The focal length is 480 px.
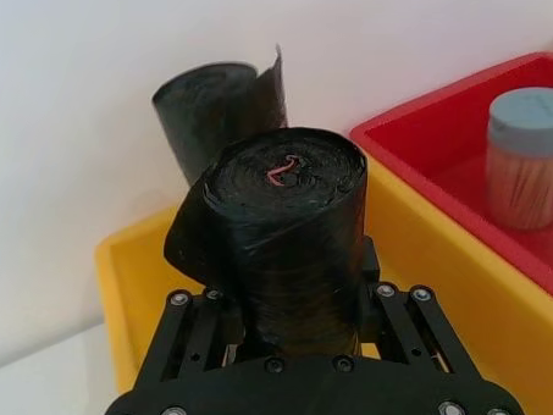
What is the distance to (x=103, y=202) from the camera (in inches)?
11.94

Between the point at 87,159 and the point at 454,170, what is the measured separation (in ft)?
0.90

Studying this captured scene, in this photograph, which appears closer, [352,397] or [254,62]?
[352,397]

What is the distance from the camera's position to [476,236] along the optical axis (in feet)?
0.77

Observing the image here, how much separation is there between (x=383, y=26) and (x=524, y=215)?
156 millimetres

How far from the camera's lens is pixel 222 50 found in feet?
0.94

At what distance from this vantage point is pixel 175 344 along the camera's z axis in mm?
134

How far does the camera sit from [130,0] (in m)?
0.26

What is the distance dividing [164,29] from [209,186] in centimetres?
17.0

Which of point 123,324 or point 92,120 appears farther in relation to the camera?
point 92,120

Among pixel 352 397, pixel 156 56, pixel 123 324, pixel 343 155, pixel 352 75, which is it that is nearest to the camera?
pixel 352 397

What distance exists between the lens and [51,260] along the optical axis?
310mm

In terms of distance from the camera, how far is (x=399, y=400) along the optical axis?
101 millimetres

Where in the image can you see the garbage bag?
[285,236]

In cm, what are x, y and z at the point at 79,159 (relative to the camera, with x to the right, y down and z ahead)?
(-11.6, -2.8, 28.6)

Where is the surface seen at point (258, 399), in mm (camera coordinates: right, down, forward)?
(-4, 41, 103)

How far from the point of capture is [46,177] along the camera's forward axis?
0.28 meters

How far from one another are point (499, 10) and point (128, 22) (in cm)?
26.5
